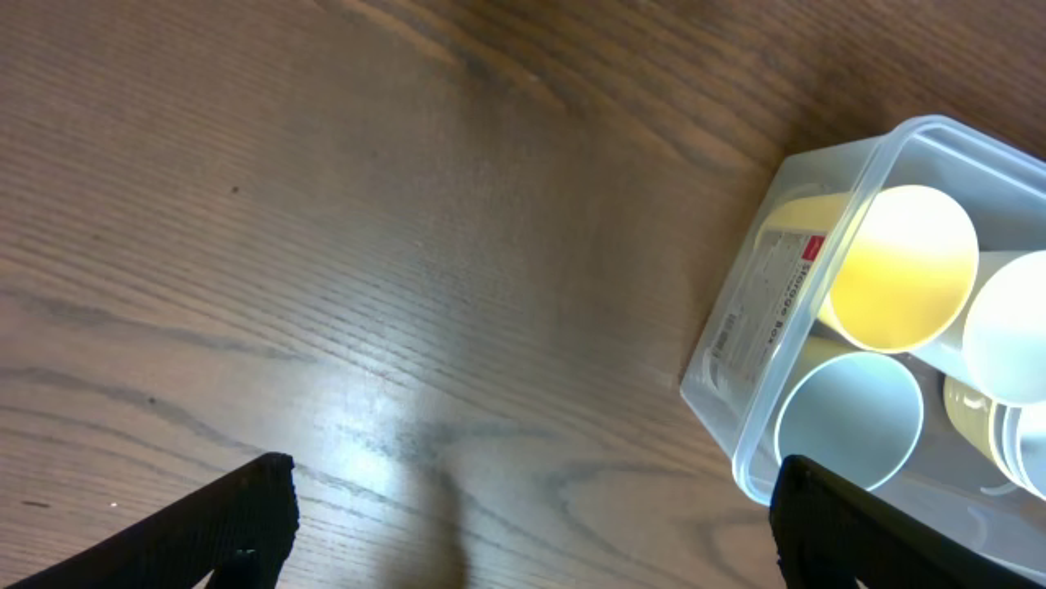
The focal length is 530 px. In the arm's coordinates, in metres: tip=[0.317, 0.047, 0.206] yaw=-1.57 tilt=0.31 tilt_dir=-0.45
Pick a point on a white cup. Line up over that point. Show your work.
White cup: pixel (989, 350)
Spot straight below the gripper: (472, 287)
Gap right in the image: about 0.242 m
Gap up in the image: about -0.017 m
Image right, in the arm's axes = (cos(yaw), sin(yaw)) = (cos(-1.57), sin(-1.57)) = (0.001, -1.000)
Image up, in the arm's axes = (-sin(yaw), cos(yaw)) = (1.000, 0.001)
Move = gap right * image right + gap up * image up = 0.242 * (0.001, -1.000) + (-0.017) * (1.000, 0.001) = (-0.017, -0.242) m
Target = tip + move = (0.317, 0.047) + (-0.017, -0.242) = (0.300, -0.195) m
Length of the move = sqrt((-0.017)^2 + (-0.242)^2) = 0.243 m
Lined up before the move (within 0.02 m)? 0.243 >= 0.02, so no
